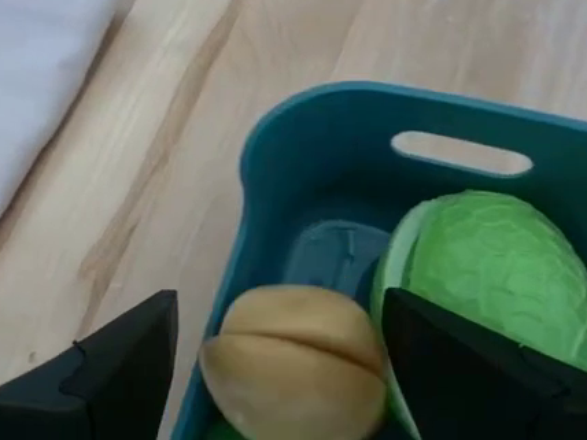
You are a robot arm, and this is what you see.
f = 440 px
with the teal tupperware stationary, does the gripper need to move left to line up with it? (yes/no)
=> no
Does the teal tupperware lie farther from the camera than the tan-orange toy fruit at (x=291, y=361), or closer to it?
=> farther
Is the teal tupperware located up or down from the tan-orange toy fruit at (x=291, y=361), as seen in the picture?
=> up
